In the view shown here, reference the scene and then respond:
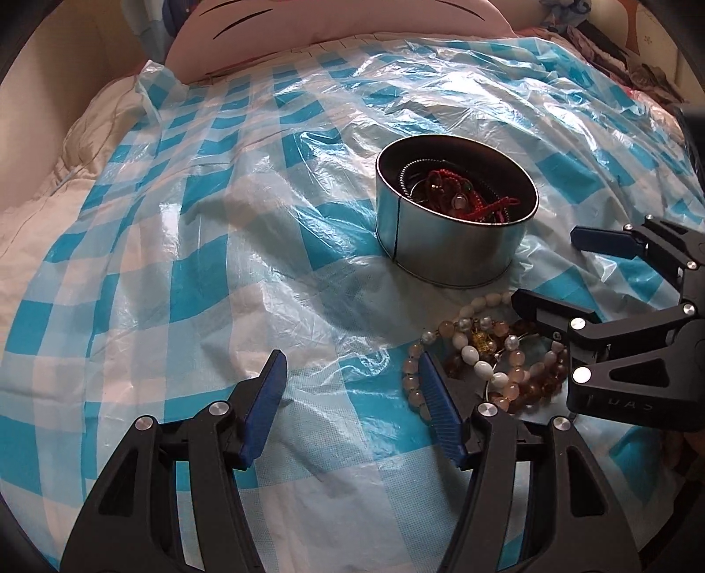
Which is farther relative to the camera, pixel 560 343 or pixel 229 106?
pixel 229 106

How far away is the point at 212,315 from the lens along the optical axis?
15.1 centimetres

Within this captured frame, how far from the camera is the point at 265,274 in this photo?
0.158 metres

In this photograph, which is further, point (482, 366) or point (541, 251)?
point (541, 251)

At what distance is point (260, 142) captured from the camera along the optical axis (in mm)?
239

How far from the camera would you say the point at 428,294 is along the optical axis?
0.144 m

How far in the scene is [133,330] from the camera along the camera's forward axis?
0.146 m

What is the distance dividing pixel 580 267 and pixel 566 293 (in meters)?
0.029

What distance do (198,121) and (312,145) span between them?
1.056ft

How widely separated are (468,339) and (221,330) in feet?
0.432

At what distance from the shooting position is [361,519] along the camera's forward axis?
68 millimetres

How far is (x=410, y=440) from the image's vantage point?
94mm

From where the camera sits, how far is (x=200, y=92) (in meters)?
0.464

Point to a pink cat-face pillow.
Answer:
(352, 21)

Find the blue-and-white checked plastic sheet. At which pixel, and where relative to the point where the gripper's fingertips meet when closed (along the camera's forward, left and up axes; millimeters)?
[220, 264], offset (38, 87, 50)

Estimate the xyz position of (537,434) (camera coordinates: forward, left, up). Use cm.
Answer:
(6.4, -6.2, -4.9)

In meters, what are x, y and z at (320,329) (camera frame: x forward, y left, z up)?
(0.136, 0.015, -0.021)

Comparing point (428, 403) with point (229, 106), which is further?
point (229, 106)

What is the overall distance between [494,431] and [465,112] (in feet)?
0.975

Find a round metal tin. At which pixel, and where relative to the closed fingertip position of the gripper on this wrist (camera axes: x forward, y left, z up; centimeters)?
[445,247], offset (-0.3, -4.7, 5.4)
